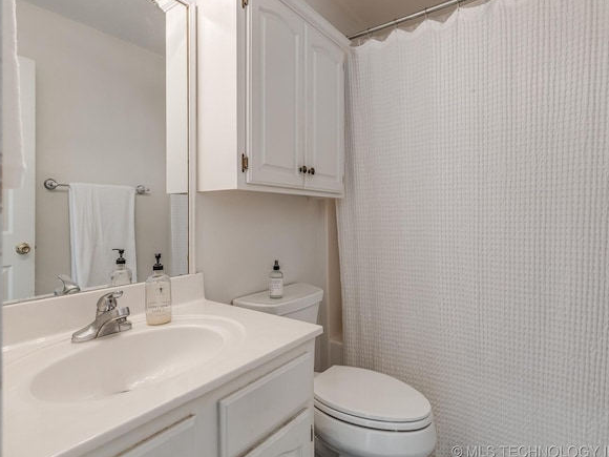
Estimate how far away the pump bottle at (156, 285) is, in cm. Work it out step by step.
Edges: (158, 253), (158, 325)
True span ~ 22.1 cm
Apparent span = 325 - 253 = 72 px
Focal length ~ 320 px
Distance = focal length * true span / apparent span = 320 * 22.1 / 72 = 98.2 cm
